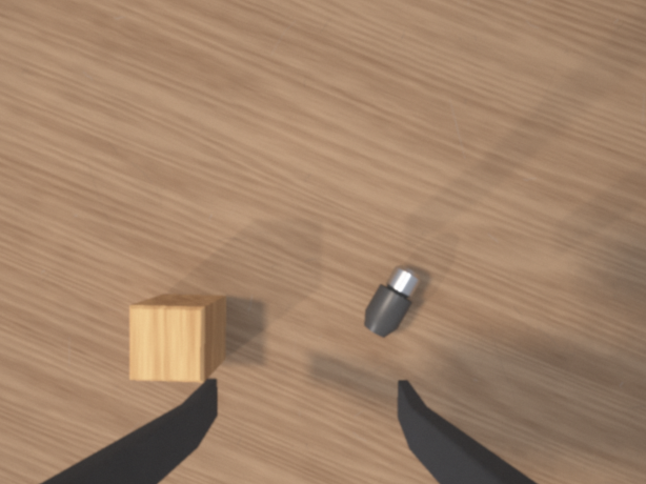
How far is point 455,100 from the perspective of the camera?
0.651ft

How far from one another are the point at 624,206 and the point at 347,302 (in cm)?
15.5

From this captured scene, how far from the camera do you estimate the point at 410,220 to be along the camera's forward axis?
7.90 inches

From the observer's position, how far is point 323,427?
20.5 cm

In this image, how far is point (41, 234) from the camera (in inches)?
8.29

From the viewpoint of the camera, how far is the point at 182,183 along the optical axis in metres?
0.21

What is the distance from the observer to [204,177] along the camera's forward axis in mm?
206

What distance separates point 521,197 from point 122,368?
0.787 ft

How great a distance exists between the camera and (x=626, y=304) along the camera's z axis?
0.644 feet

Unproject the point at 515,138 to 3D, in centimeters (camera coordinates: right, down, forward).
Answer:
(10.2, -5.5, 19.7)

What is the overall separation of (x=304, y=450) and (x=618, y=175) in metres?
0.23

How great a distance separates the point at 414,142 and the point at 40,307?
0.23m

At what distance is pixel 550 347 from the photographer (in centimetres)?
19.8

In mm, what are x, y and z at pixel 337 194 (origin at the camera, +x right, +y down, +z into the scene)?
(8, -26, 202)
